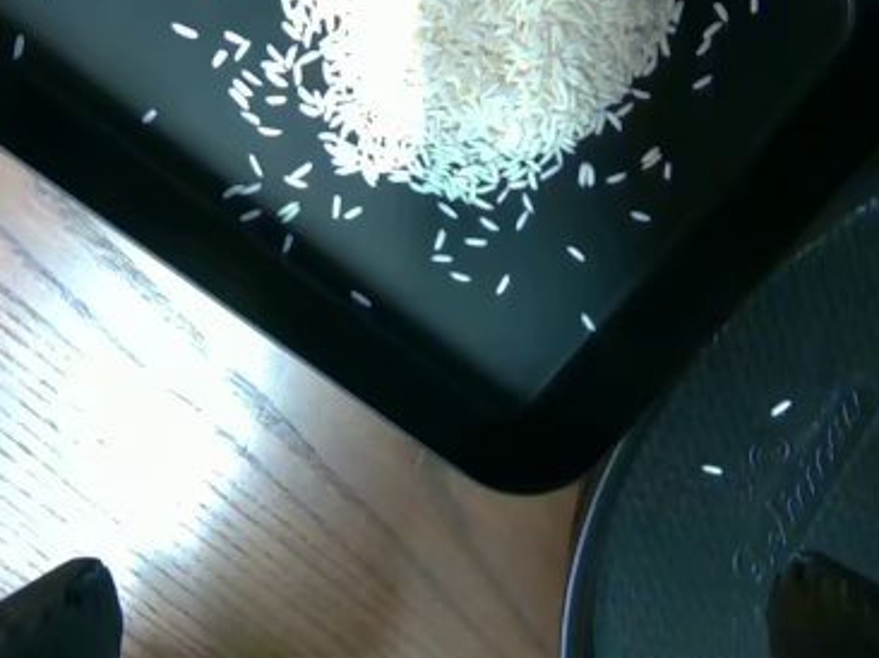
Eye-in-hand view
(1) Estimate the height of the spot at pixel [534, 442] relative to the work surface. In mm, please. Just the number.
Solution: 19
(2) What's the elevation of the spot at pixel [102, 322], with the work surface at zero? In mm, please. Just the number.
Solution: 0
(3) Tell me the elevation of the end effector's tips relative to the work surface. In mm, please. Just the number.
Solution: 153
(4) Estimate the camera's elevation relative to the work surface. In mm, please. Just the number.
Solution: 234
